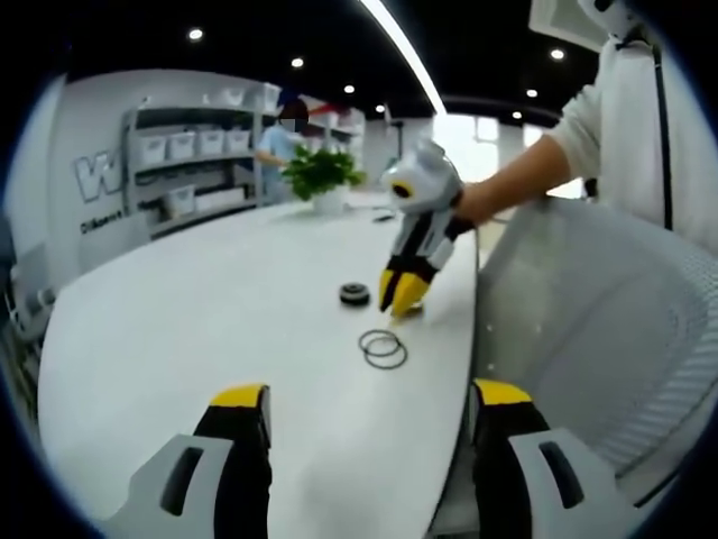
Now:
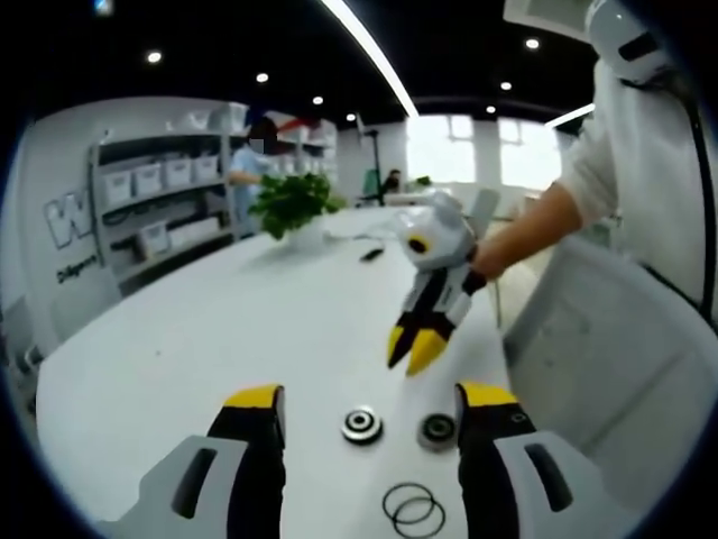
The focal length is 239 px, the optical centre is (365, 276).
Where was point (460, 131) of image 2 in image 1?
[486, 134]
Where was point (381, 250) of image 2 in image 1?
[392, 217]
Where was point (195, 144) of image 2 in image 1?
[228, 119]
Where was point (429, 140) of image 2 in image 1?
[454, 139]
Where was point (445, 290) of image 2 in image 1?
moved
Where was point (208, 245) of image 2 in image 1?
[232, 211]
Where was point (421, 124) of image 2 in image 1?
[448, 122]
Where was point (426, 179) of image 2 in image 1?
hidden
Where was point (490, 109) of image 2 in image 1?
[517, 115]
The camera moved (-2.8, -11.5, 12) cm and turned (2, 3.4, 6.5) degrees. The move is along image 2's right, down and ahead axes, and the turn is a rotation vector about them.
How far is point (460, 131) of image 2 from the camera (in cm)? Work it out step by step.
Same point in image 1: (486, 134)
Lens distortion: too large to triangulate
Depth by eye ≈ 431.8 cm
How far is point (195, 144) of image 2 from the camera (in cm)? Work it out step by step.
Same point in image 1: (228, 119)
Lens distortion: too large to triangulate
Depth by eye ≈ 179.3 cm
